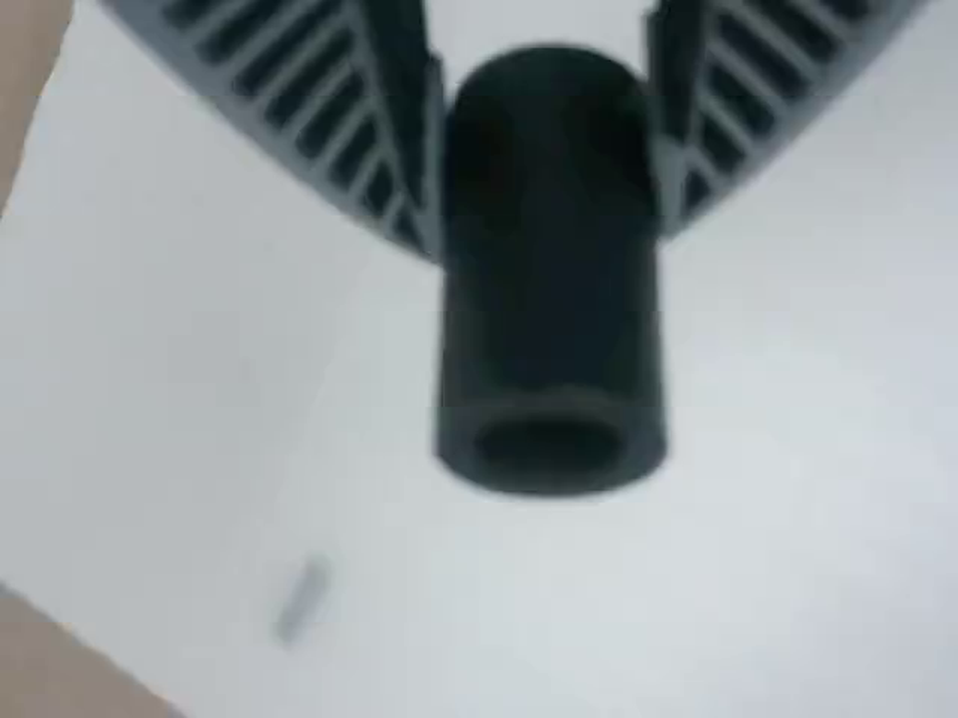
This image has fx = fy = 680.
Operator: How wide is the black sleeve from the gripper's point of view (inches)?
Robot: 1.4 inches
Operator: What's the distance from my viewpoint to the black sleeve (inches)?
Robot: 4.0 inches
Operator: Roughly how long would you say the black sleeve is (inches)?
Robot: 3.0 inches
